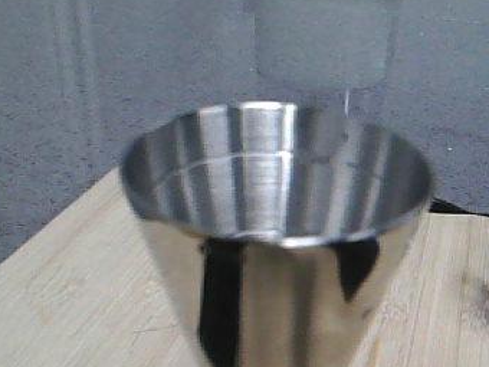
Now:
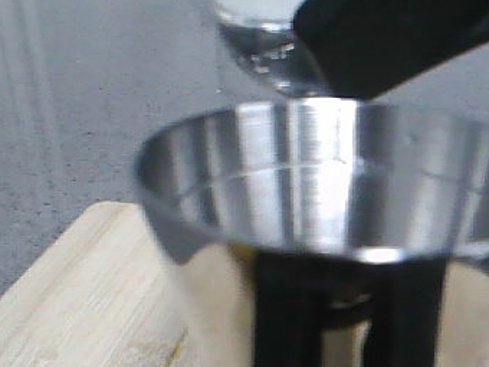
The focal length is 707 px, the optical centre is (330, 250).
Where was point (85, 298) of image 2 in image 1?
[112, 238]
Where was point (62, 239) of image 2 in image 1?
[96, 187]
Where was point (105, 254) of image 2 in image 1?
hidden
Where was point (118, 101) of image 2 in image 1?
[156, 73]
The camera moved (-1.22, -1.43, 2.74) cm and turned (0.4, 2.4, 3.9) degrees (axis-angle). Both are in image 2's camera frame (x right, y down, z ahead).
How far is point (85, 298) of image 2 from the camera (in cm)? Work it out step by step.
Match in image 1: (112, 238)
Lens distortion: small
Corrected for the turn = (112, 238) rotated by (-0.4, -2.4, -3.9) degrees = (79, 259)
Parallax in y = 259 - 298 = -39 px
Pixels from centre = 259 - 250 = 9 px
Depth = (focal length * move down - pixels from centre * move ahead) / parallax = (707 * (-1.43) - 9 * 2.74) / (-39) = (-1011.01 - 24.66) / (-39) = -1035.67 / (-39) = 26.6 cm
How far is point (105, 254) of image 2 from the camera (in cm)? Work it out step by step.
Match in image 1: hidden, so can't triangulate
Depth: about 29.1 cm
